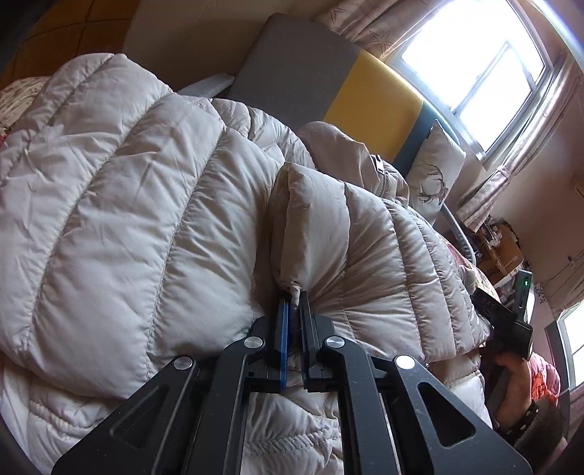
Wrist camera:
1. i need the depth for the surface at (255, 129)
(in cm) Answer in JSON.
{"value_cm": 17.1}
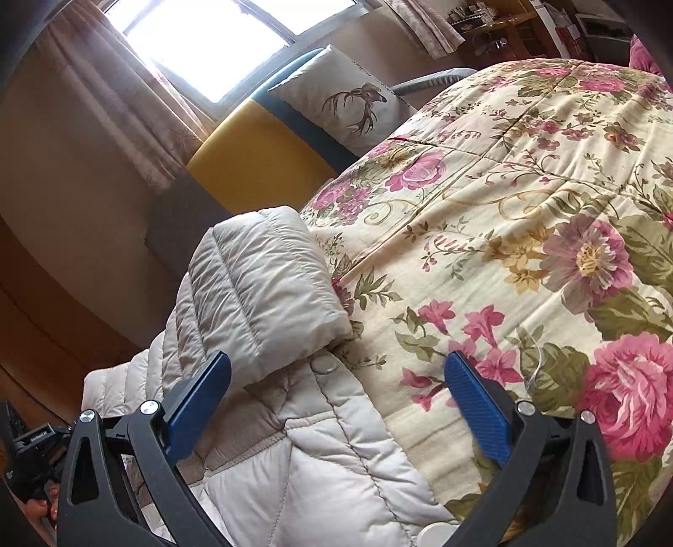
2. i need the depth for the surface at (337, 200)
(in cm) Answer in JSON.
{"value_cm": 31.3}
